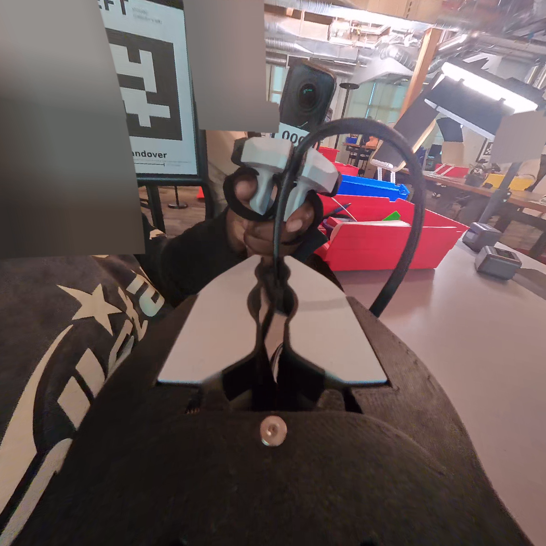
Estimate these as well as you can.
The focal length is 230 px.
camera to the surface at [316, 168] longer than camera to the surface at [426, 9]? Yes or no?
No.
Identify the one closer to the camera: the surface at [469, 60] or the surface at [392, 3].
The surface at [392, 3].
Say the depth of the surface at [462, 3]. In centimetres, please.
About 350 cm.
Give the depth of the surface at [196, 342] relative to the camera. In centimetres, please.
About 7 cm.
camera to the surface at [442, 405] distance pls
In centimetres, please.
About 6 cm.
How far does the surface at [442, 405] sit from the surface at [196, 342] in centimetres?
About 7 cm.
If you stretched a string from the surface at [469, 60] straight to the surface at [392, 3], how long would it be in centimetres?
About 199 cm.
